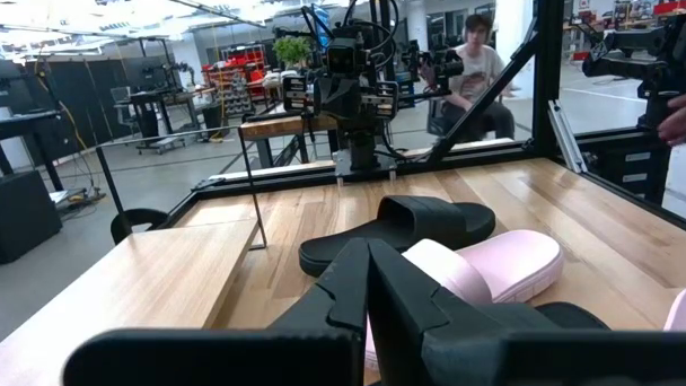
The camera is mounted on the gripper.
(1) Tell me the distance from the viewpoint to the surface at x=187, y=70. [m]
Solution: 4.31
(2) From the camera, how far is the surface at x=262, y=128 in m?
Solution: 1.79
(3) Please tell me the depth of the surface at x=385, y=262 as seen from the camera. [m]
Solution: 0.09
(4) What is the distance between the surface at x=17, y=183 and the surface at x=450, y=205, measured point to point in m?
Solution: 3.46
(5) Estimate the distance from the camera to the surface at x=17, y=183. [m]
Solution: 2.73
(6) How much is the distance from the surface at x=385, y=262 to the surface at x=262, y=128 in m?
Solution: 1.79
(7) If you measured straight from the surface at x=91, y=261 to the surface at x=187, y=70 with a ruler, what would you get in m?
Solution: 2.65
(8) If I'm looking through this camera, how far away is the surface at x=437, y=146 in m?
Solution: 0.75
